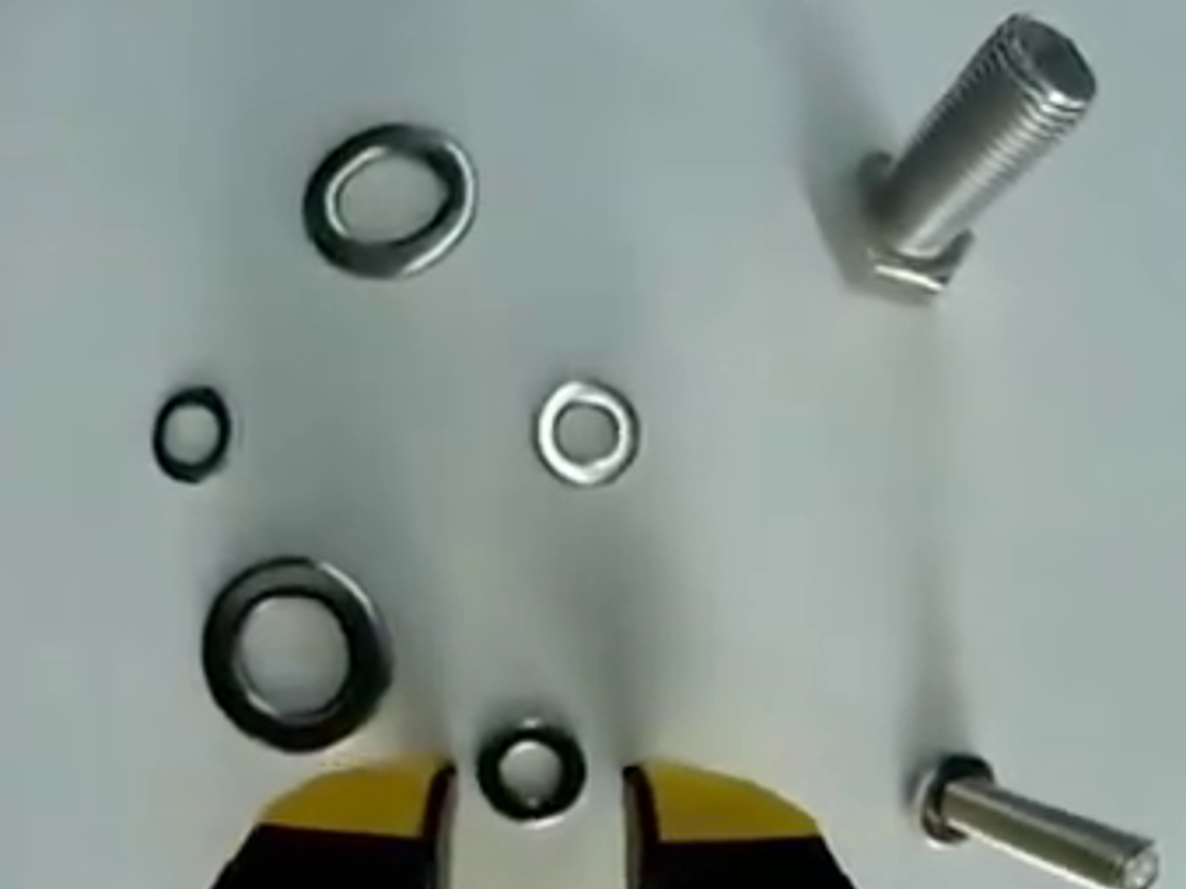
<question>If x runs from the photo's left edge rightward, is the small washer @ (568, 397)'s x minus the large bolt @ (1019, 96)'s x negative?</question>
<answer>Yes.</answer>
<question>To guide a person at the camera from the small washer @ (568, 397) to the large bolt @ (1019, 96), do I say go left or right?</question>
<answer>Right.</answer>
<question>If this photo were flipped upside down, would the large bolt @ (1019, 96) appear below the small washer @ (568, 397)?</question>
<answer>Yes.</answer>
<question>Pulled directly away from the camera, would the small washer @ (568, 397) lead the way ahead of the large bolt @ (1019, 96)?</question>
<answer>Yes.</answer>
